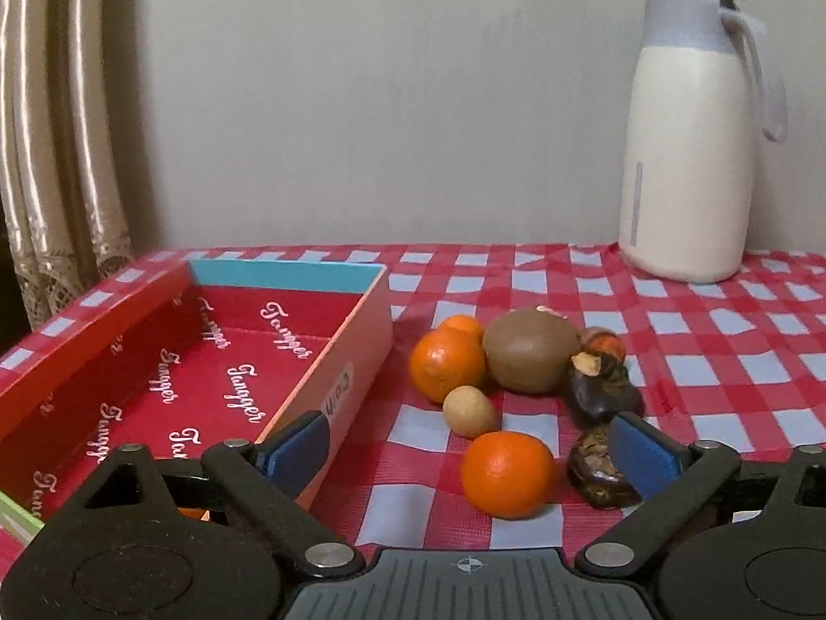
**What's the actual width across the orange mandarin? (in m)**
0.040 metres

**Please identify which of the red open box and the small tan fruit @ [468, 409] is nearest the camera.**
the small tan fruit

**Depth estimate for the brown round fruit @ [530, 350], please. (in m)**
0.255 metres

